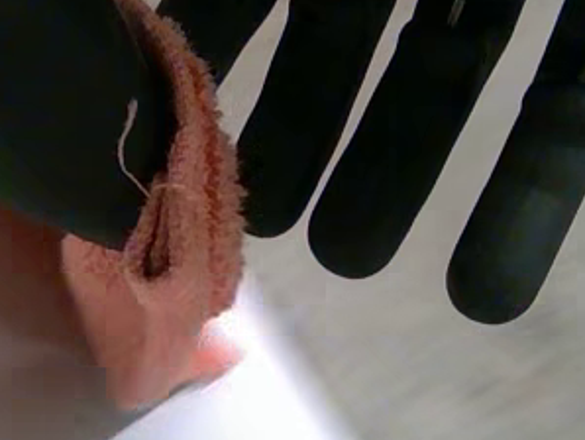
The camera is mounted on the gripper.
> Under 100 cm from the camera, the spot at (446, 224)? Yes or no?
yes
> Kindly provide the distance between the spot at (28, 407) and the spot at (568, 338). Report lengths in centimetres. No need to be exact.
They're about 38 cm apart.
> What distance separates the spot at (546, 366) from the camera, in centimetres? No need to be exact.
I'd say 53 cm.
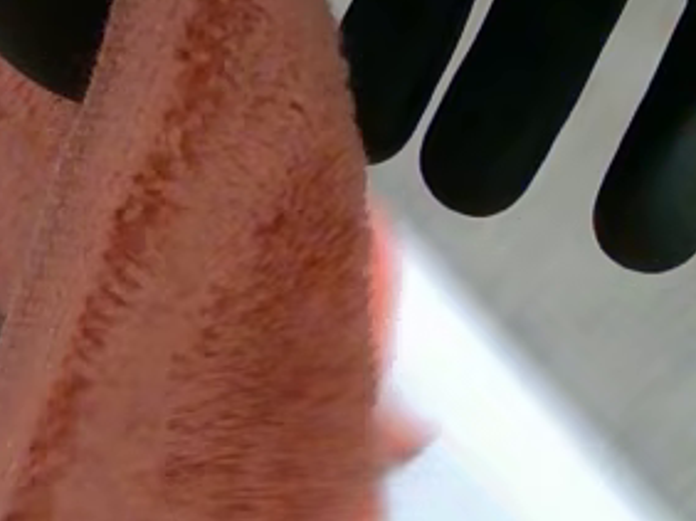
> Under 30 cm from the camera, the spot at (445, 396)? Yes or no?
no
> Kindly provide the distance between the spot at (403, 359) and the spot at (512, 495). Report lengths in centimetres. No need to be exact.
They're about 8 cm apart.
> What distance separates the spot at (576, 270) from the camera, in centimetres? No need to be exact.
I'd say 57 cm.
